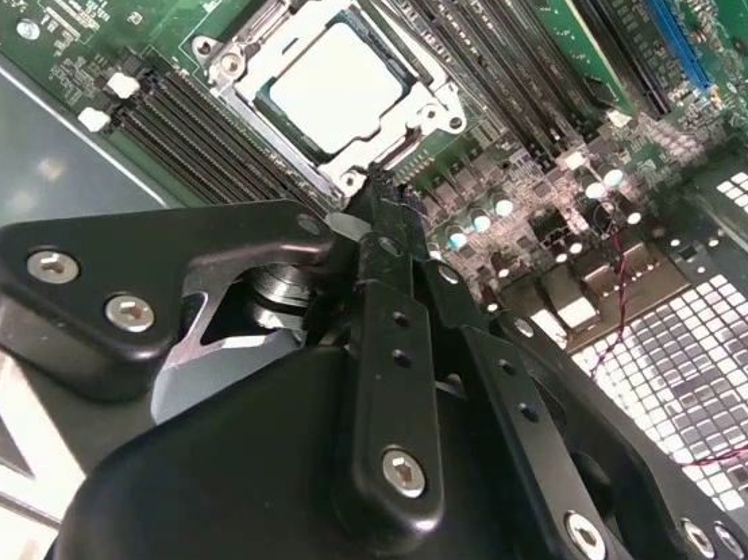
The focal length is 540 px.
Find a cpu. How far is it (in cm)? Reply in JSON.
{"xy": [331, 85], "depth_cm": 21.5}
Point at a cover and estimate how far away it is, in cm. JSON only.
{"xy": [238, 77], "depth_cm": 21.6}
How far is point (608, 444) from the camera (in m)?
0.092
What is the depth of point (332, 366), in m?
0.085
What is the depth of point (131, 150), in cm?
23.8
